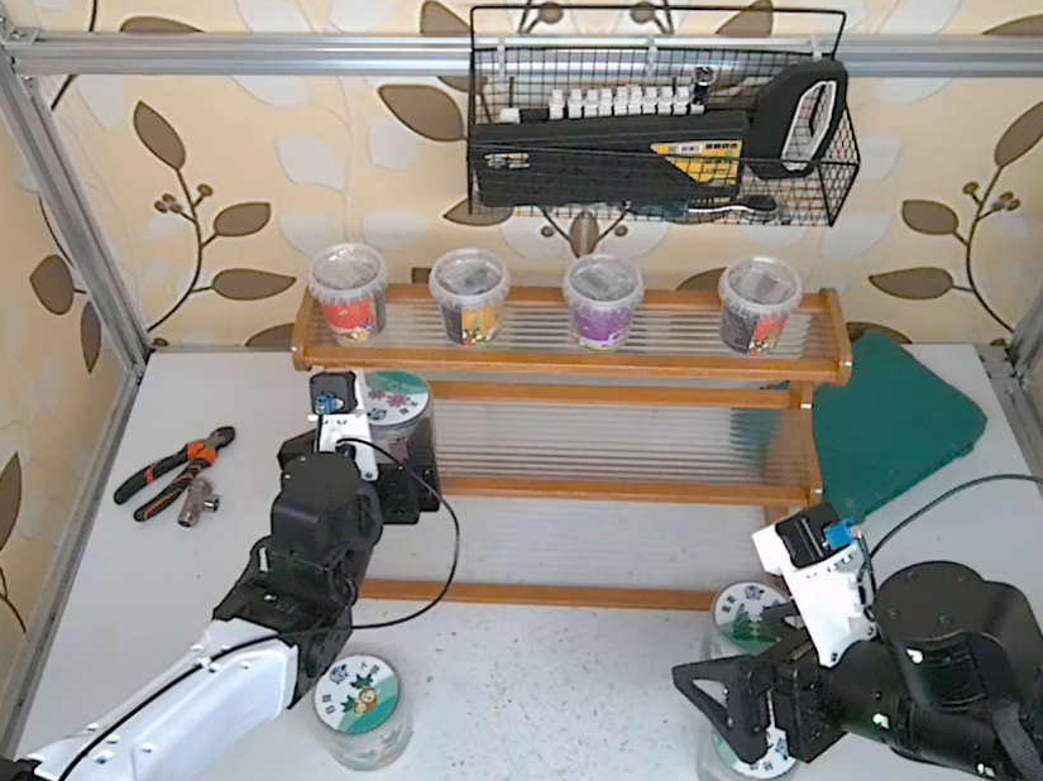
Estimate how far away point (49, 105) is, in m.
1.00
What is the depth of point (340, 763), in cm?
87.9
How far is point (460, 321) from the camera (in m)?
0.81
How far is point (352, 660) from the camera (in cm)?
86.1
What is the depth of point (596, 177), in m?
0.86
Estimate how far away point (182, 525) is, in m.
1.05
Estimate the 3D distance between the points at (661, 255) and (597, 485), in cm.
36.9
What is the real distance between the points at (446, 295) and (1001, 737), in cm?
52.3
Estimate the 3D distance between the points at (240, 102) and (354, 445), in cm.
48.2
